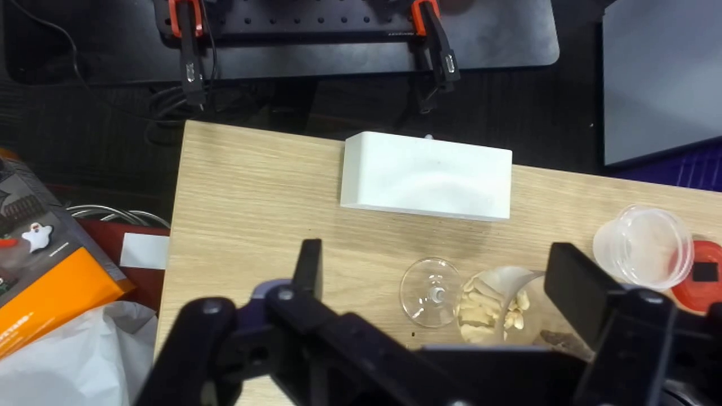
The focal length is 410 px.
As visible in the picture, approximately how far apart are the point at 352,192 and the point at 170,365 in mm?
347

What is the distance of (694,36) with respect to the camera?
1.123 m

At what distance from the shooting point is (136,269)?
1.946ft

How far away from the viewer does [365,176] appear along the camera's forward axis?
0.417m

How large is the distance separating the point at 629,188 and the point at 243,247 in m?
0.495

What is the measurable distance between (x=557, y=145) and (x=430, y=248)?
1122mm

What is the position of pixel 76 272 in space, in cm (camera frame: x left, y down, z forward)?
(36.5, 8.7, 53.1)

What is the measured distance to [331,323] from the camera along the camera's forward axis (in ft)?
0.310

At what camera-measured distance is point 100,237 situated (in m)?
0.590

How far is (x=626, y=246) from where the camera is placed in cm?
49.1

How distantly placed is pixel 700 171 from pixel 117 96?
159.2 centimetres

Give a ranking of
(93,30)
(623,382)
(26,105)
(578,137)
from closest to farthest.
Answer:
(623,382) < (93,30) < (26,105) < (578,137)

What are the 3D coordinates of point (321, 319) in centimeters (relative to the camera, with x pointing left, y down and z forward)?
(0.9, 2.7, 9.8)

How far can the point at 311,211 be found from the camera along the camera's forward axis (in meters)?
0.455

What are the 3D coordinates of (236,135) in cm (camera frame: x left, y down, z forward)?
(13.5, -7.5, 44.6)

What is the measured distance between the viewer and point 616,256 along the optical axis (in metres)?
0.489

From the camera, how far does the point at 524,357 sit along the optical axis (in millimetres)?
94

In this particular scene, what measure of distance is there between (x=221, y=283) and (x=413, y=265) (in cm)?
21.2

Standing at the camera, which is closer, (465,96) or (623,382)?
(623,382)

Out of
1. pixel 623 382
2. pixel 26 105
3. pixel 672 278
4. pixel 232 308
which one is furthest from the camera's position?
pixel 26 105

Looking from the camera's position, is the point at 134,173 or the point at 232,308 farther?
the point at 134,173

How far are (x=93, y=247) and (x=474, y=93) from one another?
1.180 m
